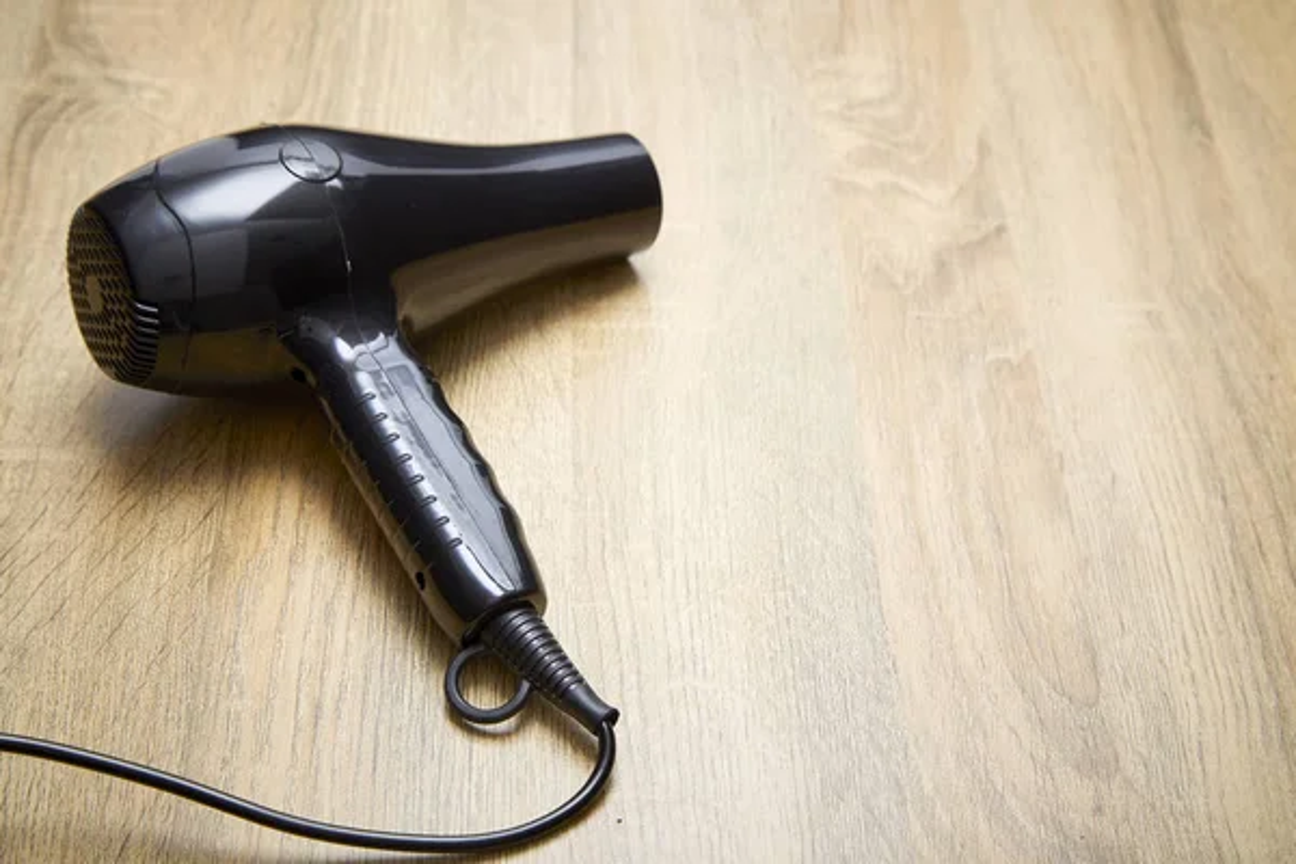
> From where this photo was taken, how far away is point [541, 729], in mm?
approx. 743 mm
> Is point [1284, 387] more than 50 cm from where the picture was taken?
yes
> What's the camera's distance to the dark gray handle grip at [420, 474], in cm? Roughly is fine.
approx. 75 cm
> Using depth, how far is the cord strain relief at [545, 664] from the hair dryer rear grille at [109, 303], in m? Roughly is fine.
approx. 0.20 m
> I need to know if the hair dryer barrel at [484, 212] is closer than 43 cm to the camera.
no
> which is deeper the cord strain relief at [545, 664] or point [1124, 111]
point [1124, 111]
